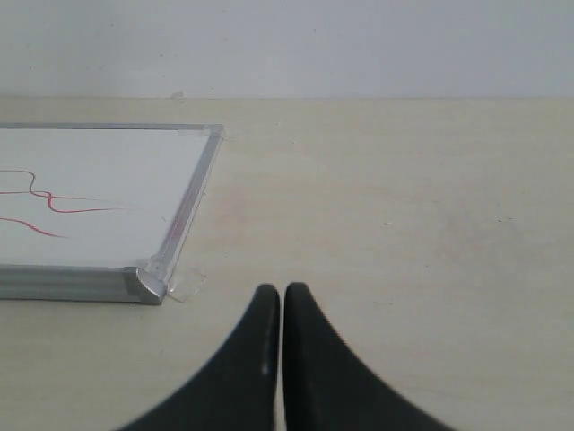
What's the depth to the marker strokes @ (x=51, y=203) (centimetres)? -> 43.1cm
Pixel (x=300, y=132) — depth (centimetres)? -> 56.8cm
